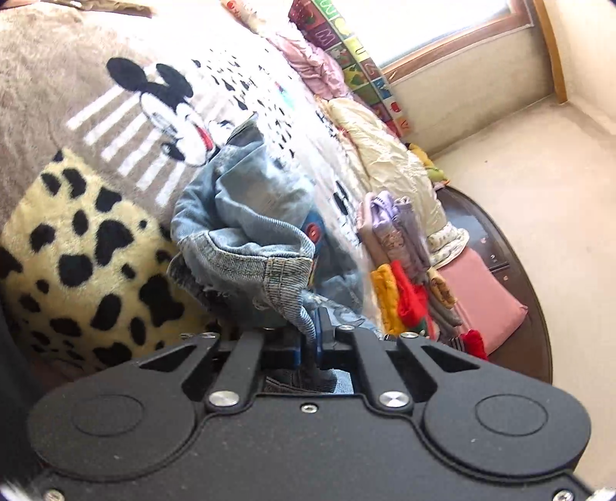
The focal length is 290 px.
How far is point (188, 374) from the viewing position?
6.7cm

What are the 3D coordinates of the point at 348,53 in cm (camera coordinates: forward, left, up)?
(151.8, -25.1, 124.2)

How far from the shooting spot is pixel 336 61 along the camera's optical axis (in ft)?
5.175

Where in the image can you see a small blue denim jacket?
(246, 227)

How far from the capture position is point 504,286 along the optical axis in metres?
1.190

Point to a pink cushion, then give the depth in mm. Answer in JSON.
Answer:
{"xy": [481, 297], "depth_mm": 1141}

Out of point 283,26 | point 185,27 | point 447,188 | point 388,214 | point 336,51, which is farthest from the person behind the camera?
point 447,188

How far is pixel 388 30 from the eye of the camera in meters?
1.485

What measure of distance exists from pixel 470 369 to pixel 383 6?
2122mm

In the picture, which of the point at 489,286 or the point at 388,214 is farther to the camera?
the point at 489,286

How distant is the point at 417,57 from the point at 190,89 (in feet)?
6.049

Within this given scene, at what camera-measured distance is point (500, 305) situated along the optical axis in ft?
3.553

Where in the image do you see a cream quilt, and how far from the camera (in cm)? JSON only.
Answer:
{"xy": [381, 154], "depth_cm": 118.4}

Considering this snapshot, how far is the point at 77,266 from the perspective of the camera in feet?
0.492

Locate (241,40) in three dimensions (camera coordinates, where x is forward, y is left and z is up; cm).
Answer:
(71.3, 21.5, 65.5)

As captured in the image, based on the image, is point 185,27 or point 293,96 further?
point 293,96

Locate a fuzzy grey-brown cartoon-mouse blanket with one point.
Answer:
(58,77)

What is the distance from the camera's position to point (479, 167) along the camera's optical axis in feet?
5.749

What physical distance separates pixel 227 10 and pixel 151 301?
1.097 m

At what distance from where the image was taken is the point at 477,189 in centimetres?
167.6

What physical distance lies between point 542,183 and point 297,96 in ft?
5.261
